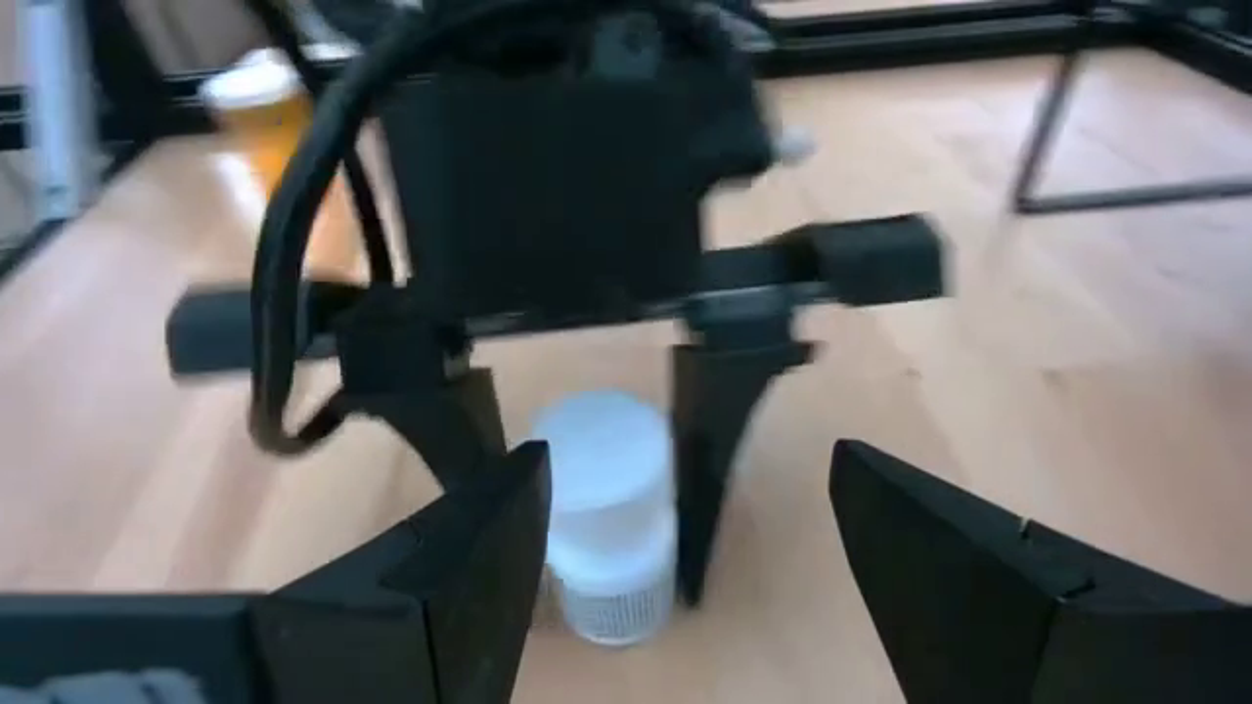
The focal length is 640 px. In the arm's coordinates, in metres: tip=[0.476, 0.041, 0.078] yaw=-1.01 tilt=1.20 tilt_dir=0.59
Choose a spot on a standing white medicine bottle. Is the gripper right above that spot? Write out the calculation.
Standing white medicine bottle: at (603, 513)
Where the gripper would land: (696, 672)
Gap right in the picture ≈ -0.017 m
Gap up in the picture ≈ 0.010 m
Picture right, in the arm's axes = (cos(yaw), sin(yaw)) = (cos(-1.01), sin(-1.01)) = (0.532, -0.847)
Picture up, in the arm's axes = (-sin(yaw), cos(yaw)) = (0.847, 0.532)
Move = gap right × picture right + gap up × picture up = -0.017 × (0.532, -0.847) + 0.010 × (0.847, 0.532) = (-0.001, 0.020) m
New position = tip + move = (0.476, 0.041) + (-0.001, 0.020) = (0.475, 0.061) m
Length of the move = √((-0.001)² + 0.020²) = 0.02002 m
Lined up (within 0.02 m)? 0.02002 ≥ 0.02, so no
